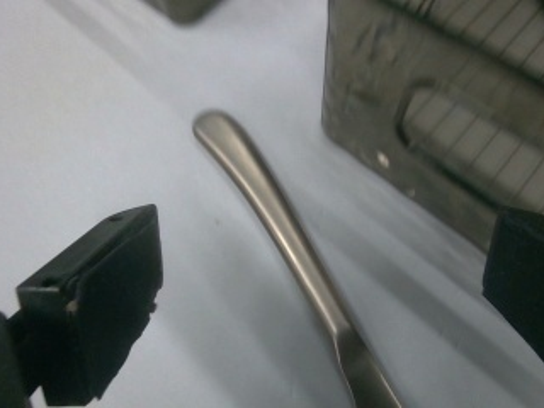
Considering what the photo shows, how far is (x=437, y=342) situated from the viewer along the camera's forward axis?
126 millimetres

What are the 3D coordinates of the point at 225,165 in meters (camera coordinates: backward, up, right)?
(-0.155, 0.016, -0.019)

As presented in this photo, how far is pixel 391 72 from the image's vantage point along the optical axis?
0.101 m

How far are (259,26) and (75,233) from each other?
0.131 meters

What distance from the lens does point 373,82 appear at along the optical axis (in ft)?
0.358

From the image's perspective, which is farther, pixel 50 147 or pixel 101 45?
pixel 101 45

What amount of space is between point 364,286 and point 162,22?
0.165 meters

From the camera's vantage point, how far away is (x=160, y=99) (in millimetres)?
175

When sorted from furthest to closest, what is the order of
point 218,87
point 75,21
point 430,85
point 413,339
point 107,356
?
point 75,21, point 218,87, point 413,339, point 430,85, point 107,356

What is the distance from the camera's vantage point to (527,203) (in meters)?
0.140

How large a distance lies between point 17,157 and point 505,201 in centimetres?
20.9

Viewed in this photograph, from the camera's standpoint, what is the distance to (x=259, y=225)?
5.79 inches

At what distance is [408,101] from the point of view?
0.104 meters

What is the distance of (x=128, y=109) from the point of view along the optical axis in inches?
6.85

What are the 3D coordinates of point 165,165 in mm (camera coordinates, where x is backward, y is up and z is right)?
(-161, 16, -46)

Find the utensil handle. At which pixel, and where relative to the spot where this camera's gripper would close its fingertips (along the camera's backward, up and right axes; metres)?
[281, 230], offset (-0.030, -0.004, -0.009)

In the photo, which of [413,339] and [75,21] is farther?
[75,21]

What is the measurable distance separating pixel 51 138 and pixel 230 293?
0.111 m
